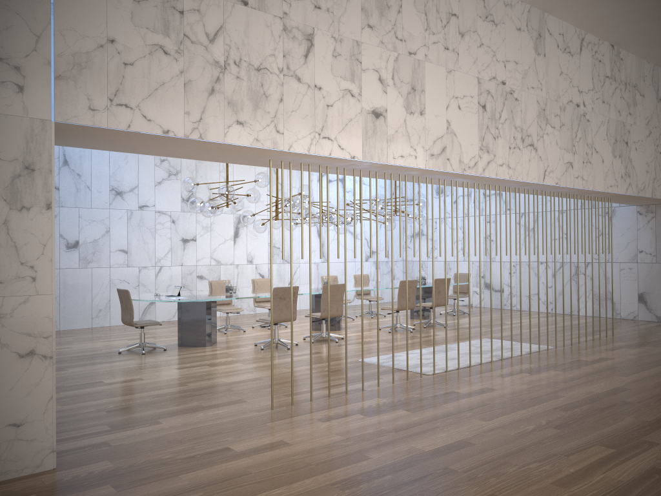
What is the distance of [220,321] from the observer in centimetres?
1280

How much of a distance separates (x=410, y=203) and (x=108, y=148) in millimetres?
13243

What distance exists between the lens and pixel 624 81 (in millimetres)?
9938

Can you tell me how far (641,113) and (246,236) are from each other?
8.97m

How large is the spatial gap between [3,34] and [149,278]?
926cm

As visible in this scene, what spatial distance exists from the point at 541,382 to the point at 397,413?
2.22 meters

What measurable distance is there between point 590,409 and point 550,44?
5.45m

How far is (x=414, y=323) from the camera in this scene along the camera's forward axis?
39.0 feet

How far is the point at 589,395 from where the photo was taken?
19.8ft

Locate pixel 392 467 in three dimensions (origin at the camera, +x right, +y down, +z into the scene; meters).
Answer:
(0.44, 1.56, 4.07)

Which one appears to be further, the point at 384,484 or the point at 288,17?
the point at 288,17

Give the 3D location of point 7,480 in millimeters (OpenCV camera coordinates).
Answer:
(-2203, 1583, 3904)

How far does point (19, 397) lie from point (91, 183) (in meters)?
8.86

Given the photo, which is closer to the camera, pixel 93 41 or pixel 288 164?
pixel 93 41

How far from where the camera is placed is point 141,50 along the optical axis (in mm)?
4541

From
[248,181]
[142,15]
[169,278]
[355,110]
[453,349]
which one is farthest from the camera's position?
[248,181]

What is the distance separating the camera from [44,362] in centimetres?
407

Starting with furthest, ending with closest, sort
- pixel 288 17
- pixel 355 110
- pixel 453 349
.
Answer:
pixel 453 349 → pixel 355 110 → pixel 288 17

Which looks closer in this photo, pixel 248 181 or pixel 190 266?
pixel 190 266

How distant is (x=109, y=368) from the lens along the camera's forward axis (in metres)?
7.69

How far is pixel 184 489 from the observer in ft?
12.2

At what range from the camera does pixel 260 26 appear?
524cm

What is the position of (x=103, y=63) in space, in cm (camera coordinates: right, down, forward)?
(-173, -140, 435)
